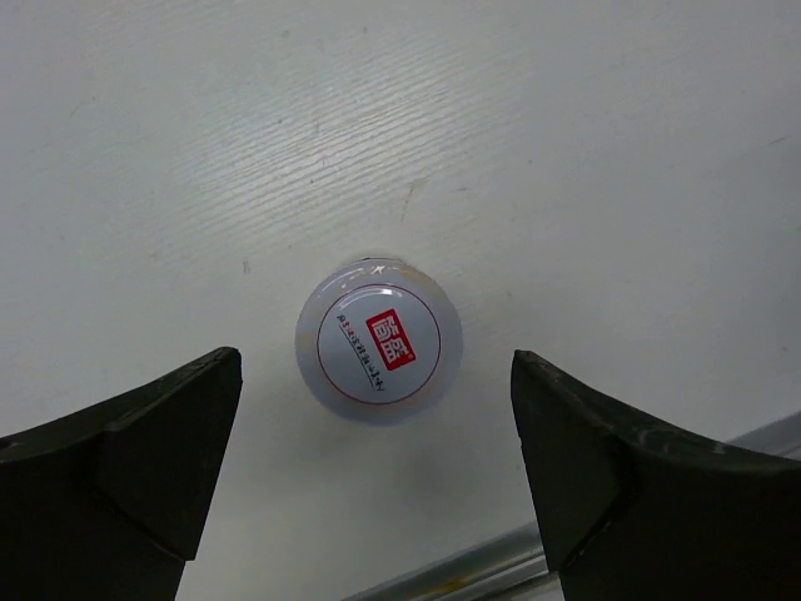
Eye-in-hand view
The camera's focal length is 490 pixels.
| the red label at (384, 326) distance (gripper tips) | 0.031 metres |
